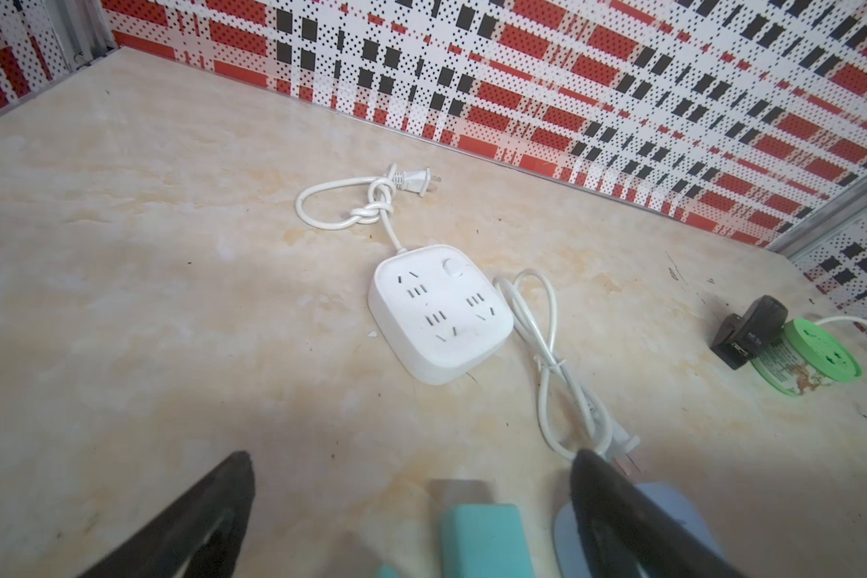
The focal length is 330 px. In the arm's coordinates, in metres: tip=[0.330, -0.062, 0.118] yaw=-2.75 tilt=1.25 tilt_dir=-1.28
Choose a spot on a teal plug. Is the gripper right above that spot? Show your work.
Teal plug: pixel (479, 530)
Spot straight below the gripper: (350, 540)
Error right in the image: about 0.063 m
Error up in the image: about 0.002 m
Image right, in the arm's axes = (cos(yaw), sin(yaw)) = (cos(-2.75), sin(-2.75)) = (-0.924, -0.382)
Image up, in the arm's axes = (-sin(yaw), cos(yaw)) = (0.382, -0.924)
Move = error right * image right + error up * image up = 0.063 * (-0.924, -0.382) + 0.002 * (0.382, -0.924) = (-0.057, -0.026) m
Target = tip + move = (0.330, -0.062) + (-0.057, -0.026) = (0.273, -0.088) m
Distance to move = sqrt((-0.057)^2 + (-0.026)^2) = 0.063 m
Lined up (within 0.02 m)? 0.063 >= 0.02, so no
